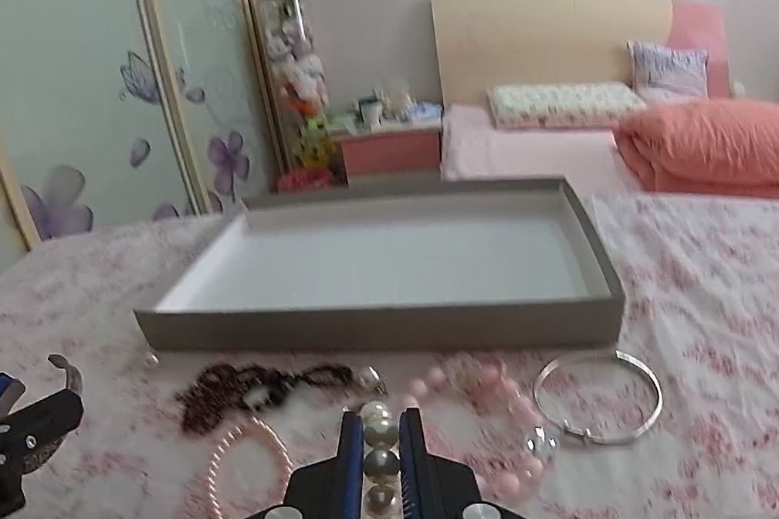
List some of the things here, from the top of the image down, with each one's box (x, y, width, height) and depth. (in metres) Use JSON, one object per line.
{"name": "floral pillow", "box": [628, 41, 81, 62], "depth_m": 1.688}
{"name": "floral pillow", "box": [489, 82, 156, 47], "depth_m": 1.610}
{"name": "pink nightstand", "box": [333, 120, 109, 65], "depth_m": 1.985}
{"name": "white tray", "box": [137, 180, 487, 171], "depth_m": 0.348}
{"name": "pink bead bracelet", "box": [400, 355, 147, 146], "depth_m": 0.247}

